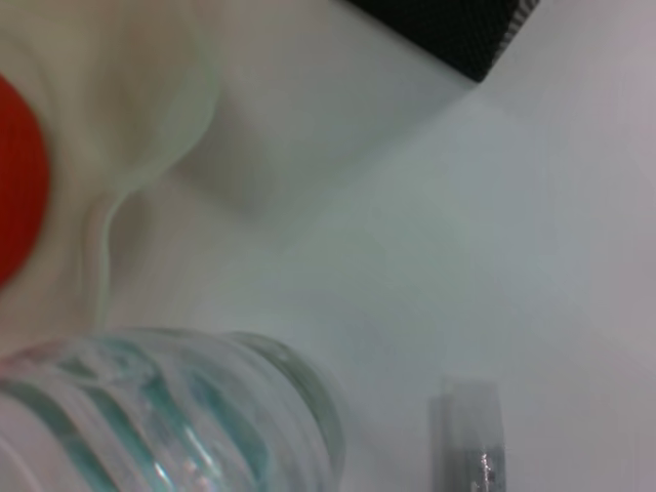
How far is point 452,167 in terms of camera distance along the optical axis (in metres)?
0.205

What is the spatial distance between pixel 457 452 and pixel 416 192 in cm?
8.3

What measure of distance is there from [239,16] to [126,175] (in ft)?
0.221

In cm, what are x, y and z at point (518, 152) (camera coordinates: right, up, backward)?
(6.4, 3.2, -20.5)

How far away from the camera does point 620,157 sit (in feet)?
0.664

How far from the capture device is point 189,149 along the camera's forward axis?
0.695 feet

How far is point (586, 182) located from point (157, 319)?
14.5cm

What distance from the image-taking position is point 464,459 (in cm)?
19.2

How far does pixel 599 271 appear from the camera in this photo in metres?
0.198

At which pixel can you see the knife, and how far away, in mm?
(466, 437), 193 mm

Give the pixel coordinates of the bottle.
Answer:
(173,411)

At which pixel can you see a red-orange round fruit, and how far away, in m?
(17,191), 0.193 m

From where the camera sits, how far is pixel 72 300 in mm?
206

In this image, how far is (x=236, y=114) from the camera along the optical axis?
0.213 m

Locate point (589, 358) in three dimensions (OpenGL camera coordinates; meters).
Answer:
(0.083, -0.034, -0.194)

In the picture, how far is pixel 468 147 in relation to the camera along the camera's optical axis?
0.676ft
